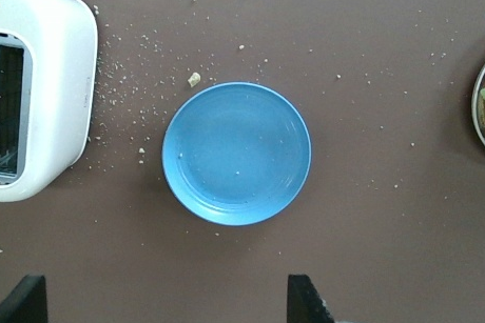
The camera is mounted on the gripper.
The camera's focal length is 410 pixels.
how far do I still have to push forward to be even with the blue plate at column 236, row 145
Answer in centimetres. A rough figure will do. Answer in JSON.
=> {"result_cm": 40}
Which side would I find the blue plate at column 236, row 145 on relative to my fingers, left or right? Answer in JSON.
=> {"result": "right"}
